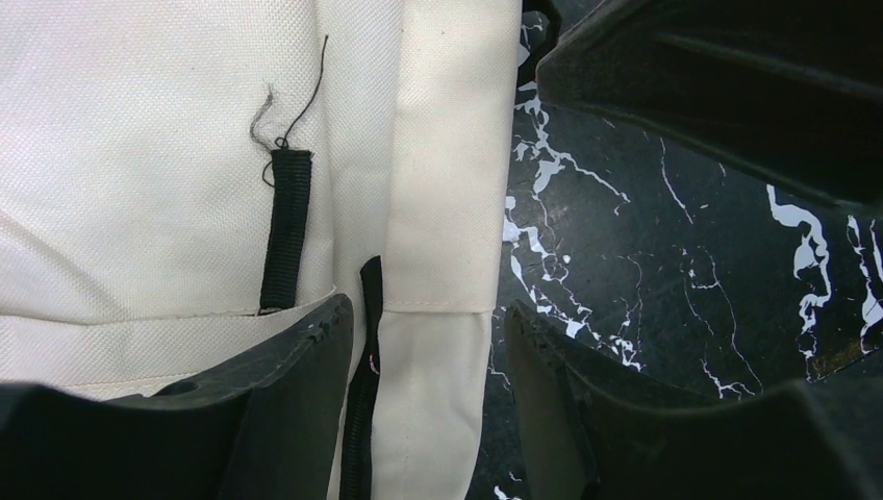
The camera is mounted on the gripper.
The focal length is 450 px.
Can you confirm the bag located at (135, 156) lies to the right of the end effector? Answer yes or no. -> no
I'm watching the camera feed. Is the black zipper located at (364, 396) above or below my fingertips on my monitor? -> below
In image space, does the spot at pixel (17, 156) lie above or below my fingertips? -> above
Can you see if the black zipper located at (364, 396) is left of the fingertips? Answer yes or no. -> yes
